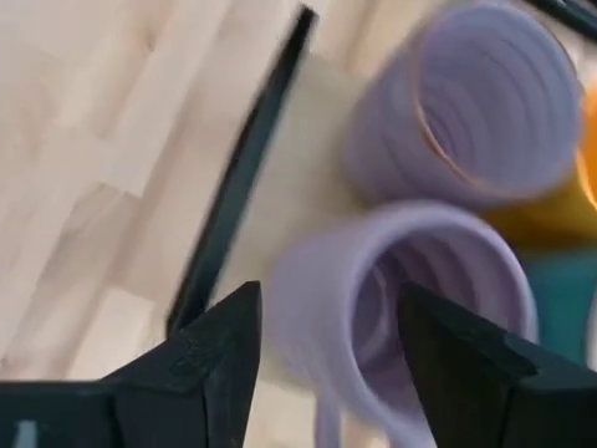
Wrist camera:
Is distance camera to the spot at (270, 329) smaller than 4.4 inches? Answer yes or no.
No
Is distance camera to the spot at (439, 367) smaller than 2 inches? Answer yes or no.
No
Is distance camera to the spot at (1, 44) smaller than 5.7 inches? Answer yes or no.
No
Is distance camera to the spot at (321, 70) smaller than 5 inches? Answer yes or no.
No
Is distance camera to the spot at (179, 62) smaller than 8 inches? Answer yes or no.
No
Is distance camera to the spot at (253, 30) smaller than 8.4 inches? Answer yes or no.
No
